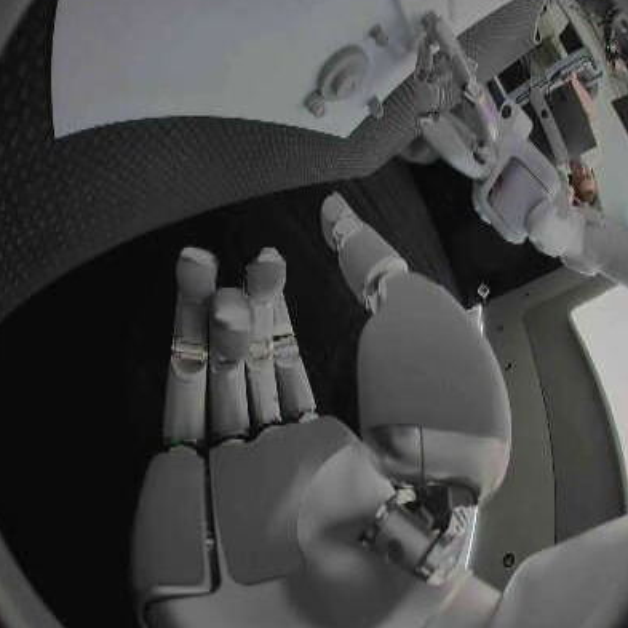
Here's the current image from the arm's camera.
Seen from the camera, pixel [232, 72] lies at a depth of 4 inches.
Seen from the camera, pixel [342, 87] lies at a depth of 7 inches.
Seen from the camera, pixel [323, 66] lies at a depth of 6 inches.
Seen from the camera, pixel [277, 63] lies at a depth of 5 inches.
